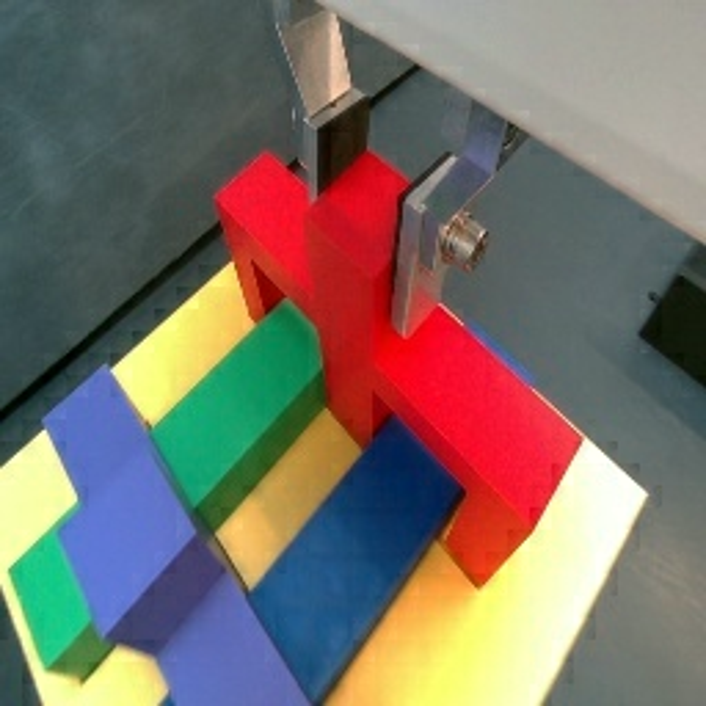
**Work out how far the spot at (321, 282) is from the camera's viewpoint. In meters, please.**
Roughly 0.152 m.

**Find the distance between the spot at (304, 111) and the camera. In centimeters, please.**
Roughly 12.8 cm.

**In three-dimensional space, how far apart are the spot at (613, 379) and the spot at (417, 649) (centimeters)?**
Roughly 19.8 cm.

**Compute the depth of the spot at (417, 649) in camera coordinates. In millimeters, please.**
Roughly 174 mm.

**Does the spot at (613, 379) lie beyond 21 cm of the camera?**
Yes.

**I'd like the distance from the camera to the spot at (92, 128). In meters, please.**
Roughly 0.299 m.

